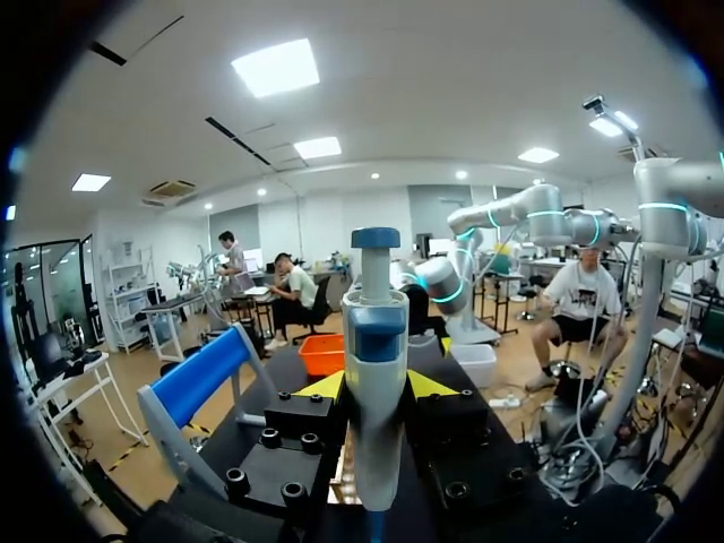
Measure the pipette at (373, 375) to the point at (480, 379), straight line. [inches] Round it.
75 in
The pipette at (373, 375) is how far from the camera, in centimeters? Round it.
8 cm
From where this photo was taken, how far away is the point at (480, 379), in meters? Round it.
1.65 m
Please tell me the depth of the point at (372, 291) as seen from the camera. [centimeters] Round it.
9 cm
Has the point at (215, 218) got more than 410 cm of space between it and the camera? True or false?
true
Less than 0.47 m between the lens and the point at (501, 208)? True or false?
false
